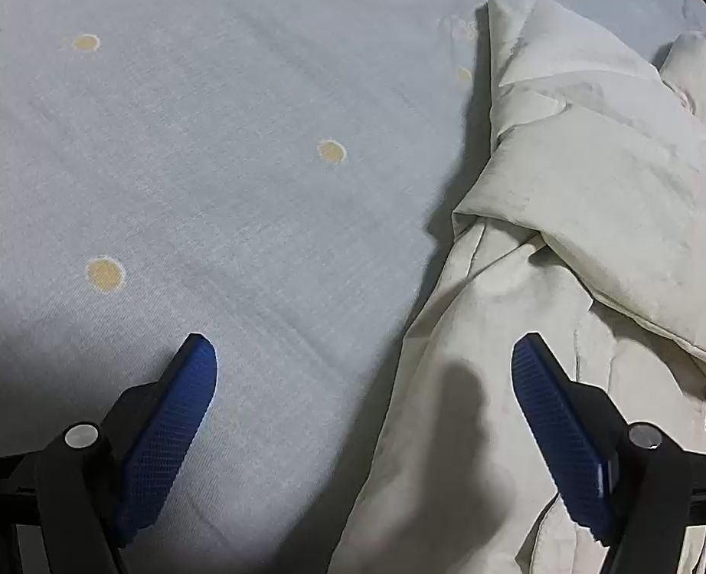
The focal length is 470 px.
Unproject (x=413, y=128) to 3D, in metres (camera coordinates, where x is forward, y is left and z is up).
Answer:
(0.196, -0.027, 0.069)

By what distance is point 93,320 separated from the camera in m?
0.123

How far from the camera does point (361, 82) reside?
192 mm

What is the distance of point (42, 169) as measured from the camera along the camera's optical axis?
0.415 ft

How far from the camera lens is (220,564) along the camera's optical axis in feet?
0.384

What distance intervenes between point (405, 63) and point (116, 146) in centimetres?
14.1

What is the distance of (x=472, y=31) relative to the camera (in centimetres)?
24.4

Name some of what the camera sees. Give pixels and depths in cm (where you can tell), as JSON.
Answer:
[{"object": "pale blue bed", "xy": [153, 86], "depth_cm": 15.1}, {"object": "cream padded jacket", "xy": [611, 209]}]

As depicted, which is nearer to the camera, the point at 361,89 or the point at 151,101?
the point at 151,101

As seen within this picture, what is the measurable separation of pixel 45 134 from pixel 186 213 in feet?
0.195

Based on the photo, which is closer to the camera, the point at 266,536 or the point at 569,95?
the point at 266,536

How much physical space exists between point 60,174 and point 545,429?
0.157 meters

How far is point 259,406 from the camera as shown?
0.137 m

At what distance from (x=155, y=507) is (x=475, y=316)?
10.9 centimetres

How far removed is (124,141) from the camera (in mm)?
141

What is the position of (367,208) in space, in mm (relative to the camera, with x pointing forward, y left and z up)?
(173, -5, 29)

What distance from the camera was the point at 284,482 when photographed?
0.435ft
